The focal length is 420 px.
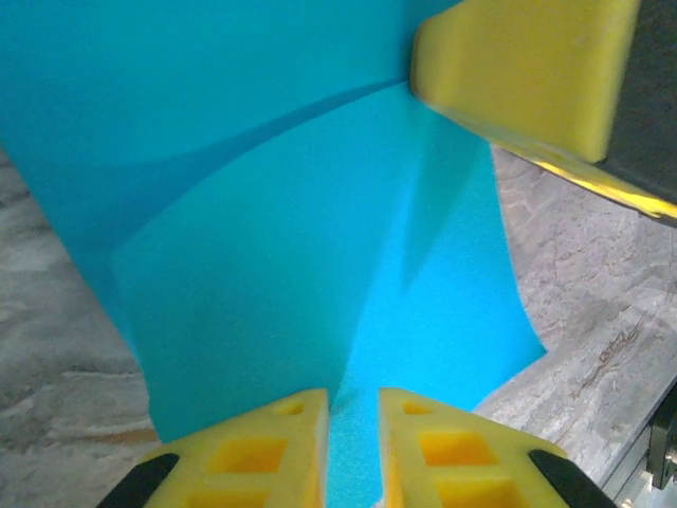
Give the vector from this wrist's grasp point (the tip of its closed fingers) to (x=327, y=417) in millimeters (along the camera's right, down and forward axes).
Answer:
(-5, 0, -4)

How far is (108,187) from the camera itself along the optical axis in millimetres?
61

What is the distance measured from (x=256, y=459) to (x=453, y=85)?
7.8 centimetres

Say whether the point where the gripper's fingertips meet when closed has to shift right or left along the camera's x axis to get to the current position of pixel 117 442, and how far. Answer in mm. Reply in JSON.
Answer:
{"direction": "left", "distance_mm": 39}

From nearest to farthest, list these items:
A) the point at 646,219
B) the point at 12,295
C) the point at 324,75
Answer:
the point at 12,295
the point at 324,75
the point at 646,219

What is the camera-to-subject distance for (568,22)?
0.208ft

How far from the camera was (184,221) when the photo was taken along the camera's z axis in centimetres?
6.8

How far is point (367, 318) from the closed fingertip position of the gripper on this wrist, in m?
0.021

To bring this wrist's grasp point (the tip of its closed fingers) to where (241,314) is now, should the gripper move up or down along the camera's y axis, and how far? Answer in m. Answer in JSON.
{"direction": "up", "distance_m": 0.024}

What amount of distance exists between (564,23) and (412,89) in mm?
32

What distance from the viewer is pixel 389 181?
0.307ft

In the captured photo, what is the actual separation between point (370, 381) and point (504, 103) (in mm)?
69

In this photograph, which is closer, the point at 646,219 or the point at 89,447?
the point at 89,447

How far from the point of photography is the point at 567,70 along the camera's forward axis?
65mm

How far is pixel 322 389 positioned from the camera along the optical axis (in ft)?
0.289

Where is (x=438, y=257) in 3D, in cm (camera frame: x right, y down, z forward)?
(2.5, 0.1, 10.9)

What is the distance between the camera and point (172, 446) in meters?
0.067

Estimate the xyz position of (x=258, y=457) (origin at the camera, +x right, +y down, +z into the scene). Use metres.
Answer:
(-0.015, 0.036, 0.073)

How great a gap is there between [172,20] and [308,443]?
0.225ft

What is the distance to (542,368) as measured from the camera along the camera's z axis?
0.526ft

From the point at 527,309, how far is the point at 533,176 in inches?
1.82

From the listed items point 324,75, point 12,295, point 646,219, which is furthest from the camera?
point 646,219

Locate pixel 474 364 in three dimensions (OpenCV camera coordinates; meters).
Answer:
(0.041, 0.035, 0.130)

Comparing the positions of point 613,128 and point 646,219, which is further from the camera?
point 646,219

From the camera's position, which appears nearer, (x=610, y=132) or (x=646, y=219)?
(x=610, y=132)

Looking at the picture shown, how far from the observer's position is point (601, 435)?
22.2 cm
